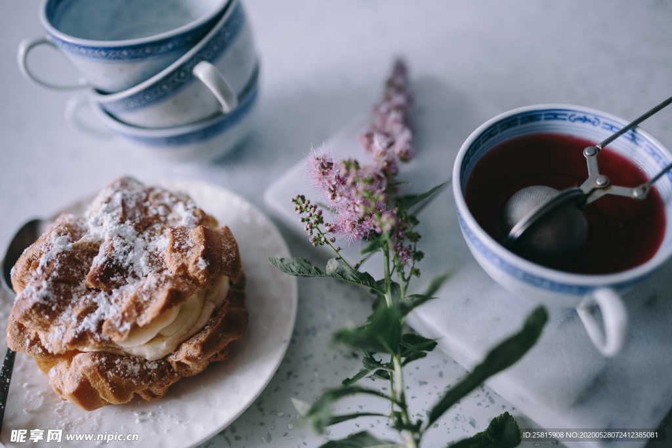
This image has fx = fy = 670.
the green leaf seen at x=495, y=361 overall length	6.5 centimetres.
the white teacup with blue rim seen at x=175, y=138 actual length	11.3 centimetres.
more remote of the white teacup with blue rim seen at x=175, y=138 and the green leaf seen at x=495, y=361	The white teacup with blue rim.
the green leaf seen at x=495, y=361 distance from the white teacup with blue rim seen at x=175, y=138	23.8 centimetres.
